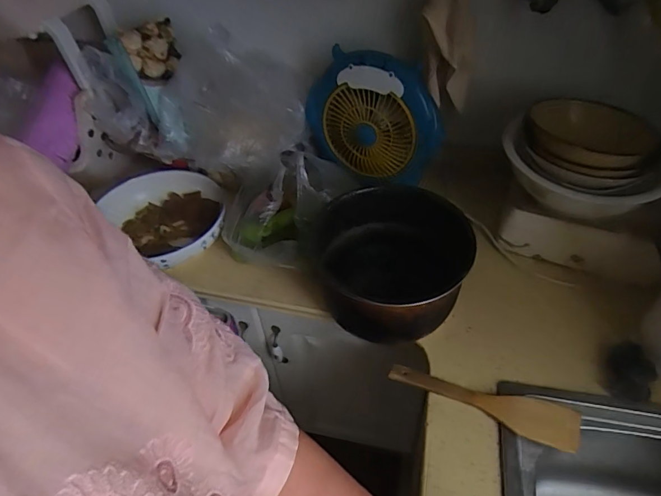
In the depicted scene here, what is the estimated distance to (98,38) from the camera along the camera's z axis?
769 millimetres

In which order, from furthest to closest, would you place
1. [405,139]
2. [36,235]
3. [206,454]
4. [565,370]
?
[405,139] → [565,370] → [206,454] → [36,235]

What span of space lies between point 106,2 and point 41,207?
72.7cm

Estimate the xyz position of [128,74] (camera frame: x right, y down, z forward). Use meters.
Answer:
(-0.344, -0.297, 0.763)

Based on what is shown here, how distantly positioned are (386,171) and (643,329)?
479 mm

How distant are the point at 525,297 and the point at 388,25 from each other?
19.55 inches

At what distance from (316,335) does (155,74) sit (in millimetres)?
550

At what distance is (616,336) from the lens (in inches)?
23.22

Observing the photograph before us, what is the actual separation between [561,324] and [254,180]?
0.549 m

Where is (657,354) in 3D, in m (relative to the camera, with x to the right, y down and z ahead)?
(0.437, 0.142, 0.553)

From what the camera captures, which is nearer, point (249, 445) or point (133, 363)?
point (133, 363)

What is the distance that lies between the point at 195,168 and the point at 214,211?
0.087 m

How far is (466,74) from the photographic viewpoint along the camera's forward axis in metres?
0.709

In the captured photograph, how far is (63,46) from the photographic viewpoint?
2.338 feet

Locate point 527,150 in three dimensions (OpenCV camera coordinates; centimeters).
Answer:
(26.8, -13.3, 57.1)

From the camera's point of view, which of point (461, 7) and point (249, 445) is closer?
point (249, 445)

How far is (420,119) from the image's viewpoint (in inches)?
28.38

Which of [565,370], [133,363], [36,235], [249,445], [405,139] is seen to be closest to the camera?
[36,235]

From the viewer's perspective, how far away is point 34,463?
0.170 m

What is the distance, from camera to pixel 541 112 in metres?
0.638

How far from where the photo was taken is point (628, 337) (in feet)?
1.905

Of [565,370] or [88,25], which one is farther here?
[88,25]

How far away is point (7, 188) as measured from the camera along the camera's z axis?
0.185 meters
